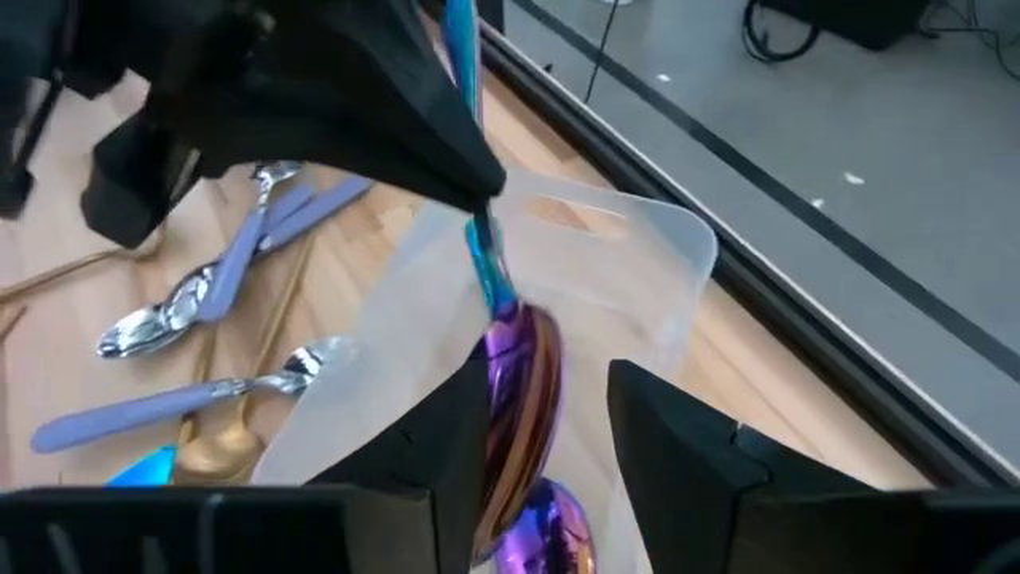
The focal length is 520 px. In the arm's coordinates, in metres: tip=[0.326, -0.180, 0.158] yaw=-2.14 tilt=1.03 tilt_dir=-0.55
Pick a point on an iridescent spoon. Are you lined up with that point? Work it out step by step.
Iridescent spoon: pixel (547, 547)
Where the gripper would land if lowered straight down: (555, 408)
Gap right in the picture: about 0.001 m
Gap up in the picture: about -0.005 m
Picture right, in the arm's axes = (cos(yaw), sin(yaw)) = (cos(-2.14), sin(-2.14)) = (-0.539, -0.842)
Picture up, in the arm's axes = (-sin(yaw), cos(yaw)) = (0.842, -0.539)
Move = gap right * picture right + gap up * picture up = 0.001 * (-0.539, -0.842) + (-0.005) * (0.842, -0.539) = (-0.005, 0.002) m
New position = tip + move = (0.326, -0.180) + (-0.005, 0.002) = (0.321, -0.178) m
Length of the move = sqrt((-0.005)^2 + 0.002^2) = 0.005 m
Lined up (within 0.02 m)? 0.005 < 0.02, so yes
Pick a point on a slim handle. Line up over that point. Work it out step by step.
Slim handle: pixel (118, 416)
Where the gripper would land if lowered straight down: (555, 408)
Gap right in the picture: about -0.215 m
Gap up in the picture: about 0.055 m
Picture right, in the arm's axes = (cos(yaw), sin(yaw)) = (cos(-2.14), sin(-2.14)) = (-0.539, -0.842)
Picture up, in the arm's axes = (-sin(yaw), cos(yaw)) = (0.842, -0.539)
Move = gap right * picture right + gap up * picture up = -0.215 * (-0.539, -0.842) + 0.055 * (0.842, -0.539) = (0.162, 0.151) m
New position = tip + move = (0.326, -0.180) + (0.162, 0.151) = (0.488, -0.029) m
Length of the move = sqrt(0.162^2 + 0.151^2) = 0.221 m
Lined up already (within 0.02 m)? 0.221 >= 0.02, so no
